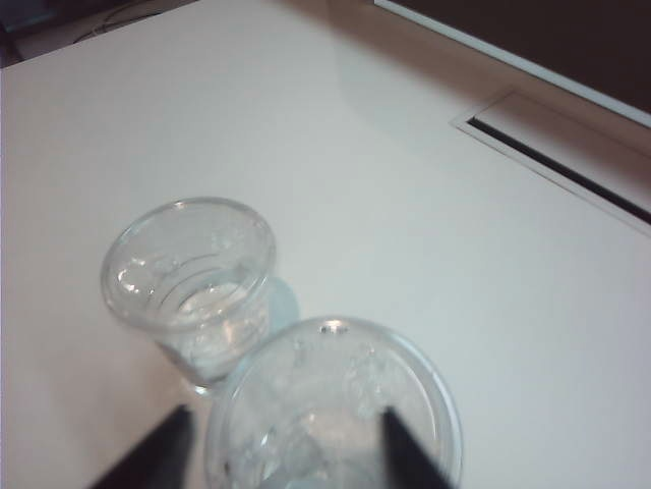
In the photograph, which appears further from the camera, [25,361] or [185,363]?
[25,361]

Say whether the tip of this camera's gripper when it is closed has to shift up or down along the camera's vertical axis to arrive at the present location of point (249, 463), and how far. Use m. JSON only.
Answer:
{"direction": "down", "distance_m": 0.043}

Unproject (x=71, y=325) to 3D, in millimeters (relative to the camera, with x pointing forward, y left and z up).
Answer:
(377, 211, -67)

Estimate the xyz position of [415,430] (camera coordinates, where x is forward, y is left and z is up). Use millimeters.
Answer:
(168, -30, -68)

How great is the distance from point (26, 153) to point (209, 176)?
0.729 ft

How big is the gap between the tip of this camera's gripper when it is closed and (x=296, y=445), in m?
0.088

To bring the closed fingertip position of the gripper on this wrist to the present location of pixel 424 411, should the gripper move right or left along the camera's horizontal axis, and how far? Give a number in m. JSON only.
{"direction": "right", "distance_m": 0.043}

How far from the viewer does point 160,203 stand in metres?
0.469

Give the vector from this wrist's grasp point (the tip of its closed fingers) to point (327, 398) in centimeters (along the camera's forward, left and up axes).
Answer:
(8.8, -0.7, -2.5)

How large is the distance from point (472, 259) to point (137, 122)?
0.422 meters

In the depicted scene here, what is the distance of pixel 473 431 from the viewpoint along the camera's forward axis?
31.3cm

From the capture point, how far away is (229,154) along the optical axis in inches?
20.39

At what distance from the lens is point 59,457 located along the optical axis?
309mm

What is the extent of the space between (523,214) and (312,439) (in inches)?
13.49

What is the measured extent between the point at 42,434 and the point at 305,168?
0.326 metres

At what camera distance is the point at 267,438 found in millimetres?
176

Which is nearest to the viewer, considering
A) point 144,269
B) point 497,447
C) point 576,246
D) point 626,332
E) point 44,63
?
point 144,269

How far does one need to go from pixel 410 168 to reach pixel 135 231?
30.4cm

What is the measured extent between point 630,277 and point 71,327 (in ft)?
1.517

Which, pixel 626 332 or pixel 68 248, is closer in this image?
pixel 626 332

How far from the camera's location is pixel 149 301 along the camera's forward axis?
243 millimetres

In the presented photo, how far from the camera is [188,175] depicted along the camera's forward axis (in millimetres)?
495

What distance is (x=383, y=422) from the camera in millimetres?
173

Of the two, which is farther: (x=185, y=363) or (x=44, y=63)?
(x=44, y=63)

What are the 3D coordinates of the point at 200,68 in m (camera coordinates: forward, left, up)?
(0.644, 0.181, 0.241)

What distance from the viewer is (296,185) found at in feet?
1.574

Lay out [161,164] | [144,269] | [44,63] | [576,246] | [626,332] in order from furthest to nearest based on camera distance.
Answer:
[44,63]
[161,164]
[576,246]
[626,332]
[144,269]
